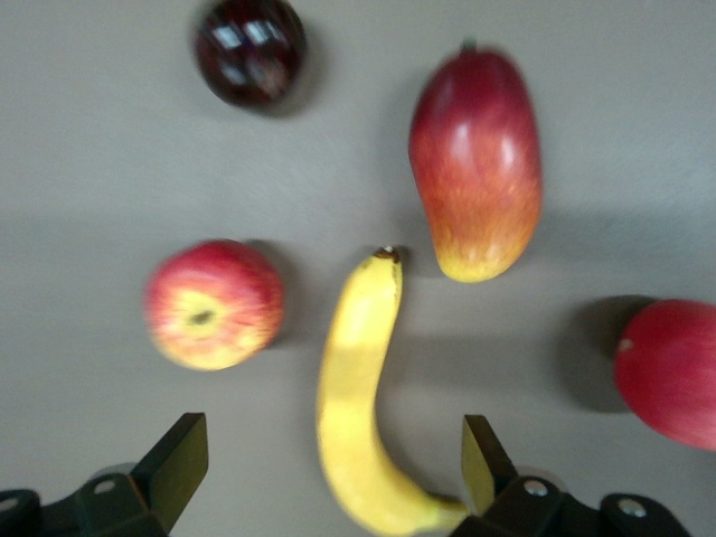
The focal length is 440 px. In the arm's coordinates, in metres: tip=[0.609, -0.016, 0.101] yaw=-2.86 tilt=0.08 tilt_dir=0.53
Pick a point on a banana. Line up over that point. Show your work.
Banana: pixel (355, 392)
Spot straight below the gripper: (355, 363)
Error right in the image ≈ 0.000 m
Error up in the image ≈ -0.018 m
Image right, in the arm's axes = (cos(yaw), sin(yaw)) = (cos(-2.86), sin(-2.86)) = (-0.961, -0.278)
Image up, in the arm's axes = (-sin(yaw), cos(yaw)) = (0.278, -0.961)
Move = error right × image right + error up × image up = 0.000 × (-0.961, -0.278) + (-0.018) × (0.278, -0.961) = (-0.005, 0.017) m
Target = tip + move = (0.609, -0.016) + (-0.005, 0.017) = (0.604, 0.001) m
Distance to move = √((-0.005)² + 0.017²) = 0.018 m
Lined up before moving (within 0.02 m)? 0.018 < 0.02, so yes
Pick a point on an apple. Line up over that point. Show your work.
Apple: pixel (212, 304)
Spot straight below the gripper: (355, 363)
Error right in the image ≈ -0.071 m
Error up in the image ≈ 0.040 m
Image right, in the arm's axes = (cos(yaw), sin(yaw)) = (cos(-2.86), sin(-2.86)) = (-0.961, -0.278)
Image up, in the arm's axes = (-sin(yaw), cos(yaw)) = (0.278, -0.961)
Move = error right × image right + error up × image up = -0.071 × (-0.961, -0.278) + 0.040 × (0.278, -0.961) = (0.079, -0.019) m
Target = tip + move = (0.609, -0.016) + (0.079, -0.019) = (0.688, -0.035) m
Distance to move = √(0.079² + (-0.019)²) = 0.081 m
Lined up before moving (within 0.02 m)? 0.081 ≥ 0.02, so no
